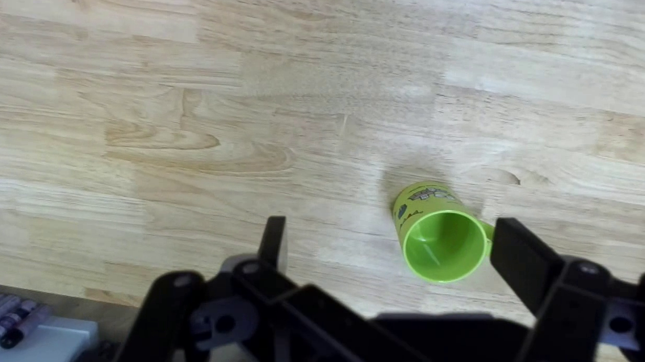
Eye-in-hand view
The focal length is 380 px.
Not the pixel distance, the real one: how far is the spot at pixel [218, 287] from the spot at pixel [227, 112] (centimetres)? Estimated: 37.7 centimetres.
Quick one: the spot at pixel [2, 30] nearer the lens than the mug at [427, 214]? No.
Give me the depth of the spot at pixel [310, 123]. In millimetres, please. Depth: 462 millimetres.
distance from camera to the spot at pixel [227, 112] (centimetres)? It's about 46.3 centimetres away.
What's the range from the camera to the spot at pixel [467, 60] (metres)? Its depth is about 0.431 metres.
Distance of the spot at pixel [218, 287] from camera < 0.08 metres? No.
